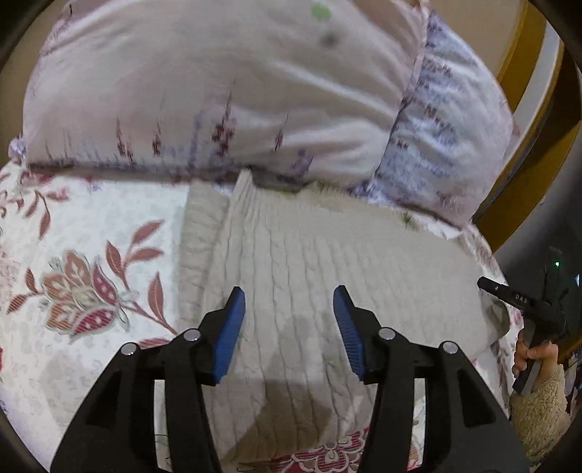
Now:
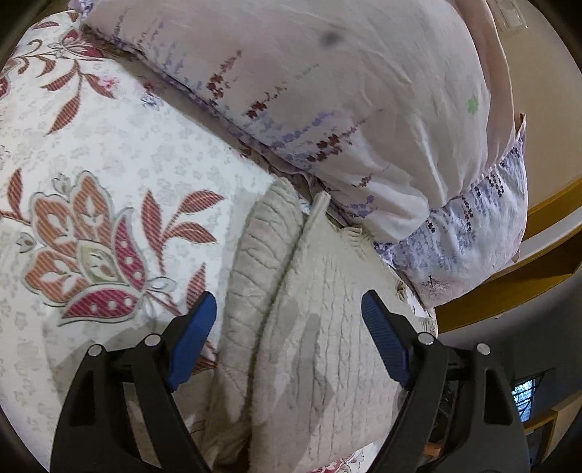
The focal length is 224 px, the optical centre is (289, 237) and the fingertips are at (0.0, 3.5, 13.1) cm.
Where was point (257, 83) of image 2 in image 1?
[143, 131]
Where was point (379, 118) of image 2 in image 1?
[239, 86]
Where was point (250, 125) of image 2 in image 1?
[164, 161]
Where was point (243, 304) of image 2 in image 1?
[185, 287]
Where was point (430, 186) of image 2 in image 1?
[349, 105]
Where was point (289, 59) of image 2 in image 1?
[148, 101]
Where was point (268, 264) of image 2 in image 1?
[197, 249]
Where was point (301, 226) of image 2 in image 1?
[226, 207]
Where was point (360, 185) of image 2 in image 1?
[276, 147]
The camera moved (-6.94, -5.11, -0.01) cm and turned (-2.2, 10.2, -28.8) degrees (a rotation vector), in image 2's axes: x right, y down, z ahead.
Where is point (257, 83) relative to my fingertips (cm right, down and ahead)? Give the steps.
Same point in image 1: (143, 131)
Lens distortion: too large to triangulate
Depth by eye ≈ 12.9 cm
Right of the camera ≈ -2.2 cm
Down from the camera ≈ -10.8 cm
Offset = (right, down, depth) - fingertips = (-2.2, -10.8, 12.9) - (0.0, 3.5, 13.1) = (-2.2, -14.3, -0.2) cm
Between the fingers? no
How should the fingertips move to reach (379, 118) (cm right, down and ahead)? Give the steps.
Same point in image 1: (239, 86)
Lens distortion: too large to triangulate
Depth by eye ≈ 14.6 cm
Right of the camera ≈ 7.0 cm
Down from the camera ≈ -9.2 cm
Offset = (right, down, depth) - fingertips = (7.0, -9.2, 14.6) - (0.0, 3.5, 13.1) = (7.0, -12.7, 1.5) cm
Between the fingers? no
